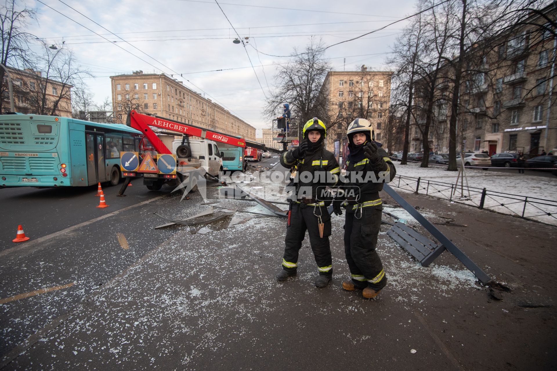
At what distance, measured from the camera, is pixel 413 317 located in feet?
8.82

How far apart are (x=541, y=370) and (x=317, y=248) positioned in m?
2.17

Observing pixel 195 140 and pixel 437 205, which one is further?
pixel 195 140

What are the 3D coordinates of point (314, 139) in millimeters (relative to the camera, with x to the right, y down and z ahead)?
(470, -598, 3188)

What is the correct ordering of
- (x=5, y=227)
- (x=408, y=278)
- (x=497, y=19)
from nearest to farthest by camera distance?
1. (x=408, y=278)
2. (x=5, y=227)
3. (x=497, y=19)

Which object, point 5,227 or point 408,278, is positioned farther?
point 5,227

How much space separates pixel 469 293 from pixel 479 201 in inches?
296

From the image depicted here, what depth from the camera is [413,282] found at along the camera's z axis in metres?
3.44

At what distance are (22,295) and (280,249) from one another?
353 cm

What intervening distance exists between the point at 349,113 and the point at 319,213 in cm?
3456

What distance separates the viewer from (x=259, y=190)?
36.2 feet

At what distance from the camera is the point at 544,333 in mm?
2463

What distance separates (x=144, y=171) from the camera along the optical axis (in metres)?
9.06

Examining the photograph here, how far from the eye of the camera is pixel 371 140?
303cm

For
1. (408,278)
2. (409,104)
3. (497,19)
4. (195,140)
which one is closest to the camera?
(408,278)

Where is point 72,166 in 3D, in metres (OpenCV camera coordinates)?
(-7.44, -0.69, 8.84)

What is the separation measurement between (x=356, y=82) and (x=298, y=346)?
60549 mm

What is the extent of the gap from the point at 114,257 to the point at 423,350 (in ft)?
14.7

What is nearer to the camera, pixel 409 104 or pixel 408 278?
pixel 408 278

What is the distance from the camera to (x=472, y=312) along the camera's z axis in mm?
2783

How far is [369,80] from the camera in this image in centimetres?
3594

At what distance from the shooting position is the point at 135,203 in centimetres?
815

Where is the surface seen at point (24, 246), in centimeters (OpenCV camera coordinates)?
(-461, 111, 445)
